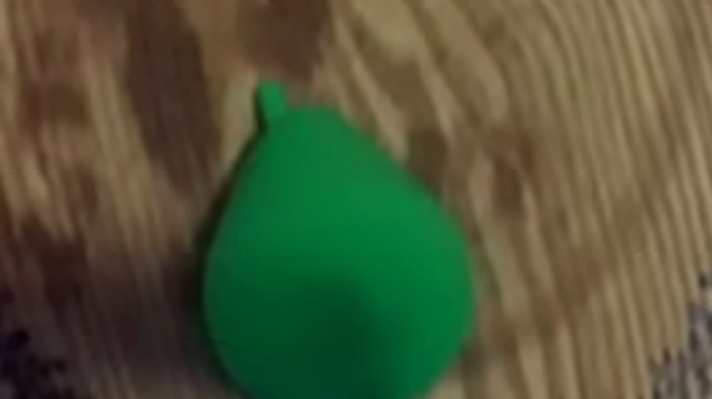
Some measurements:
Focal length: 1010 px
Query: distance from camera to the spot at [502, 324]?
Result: Its depth is about 298 mm.
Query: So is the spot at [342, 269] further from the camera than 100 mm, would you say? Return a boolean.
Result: true
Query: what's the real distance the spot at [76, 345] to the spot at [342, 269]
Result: About 94 mm.
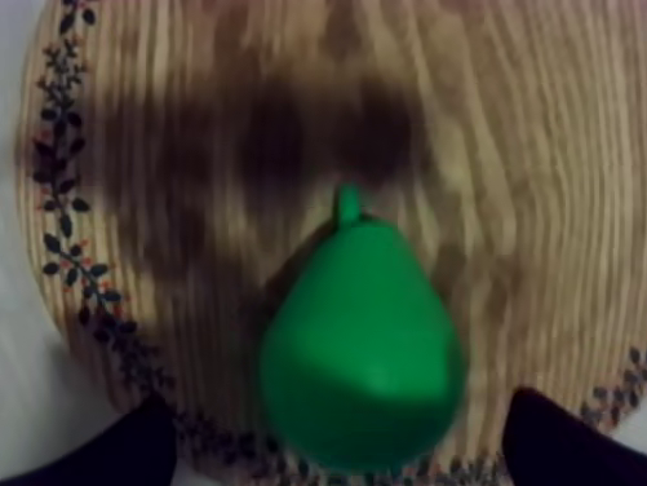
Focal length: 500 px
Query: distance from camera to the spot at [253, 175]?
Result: Its depth is about 198 mm.
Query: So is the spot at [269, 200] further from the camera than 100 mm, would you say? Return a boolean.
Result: true
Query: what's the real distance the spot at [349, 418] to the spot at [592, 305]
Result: About 127 mm.
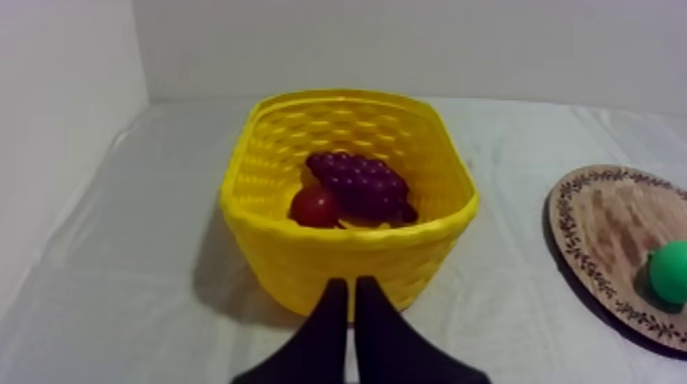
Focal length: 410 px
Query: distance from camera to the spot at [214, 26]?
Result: Its depth is about 609 mm.
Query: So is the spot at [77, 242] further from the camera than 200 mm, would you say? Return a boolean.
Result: true
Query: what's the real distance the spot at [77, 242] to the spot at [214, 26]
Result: About 405 mm.
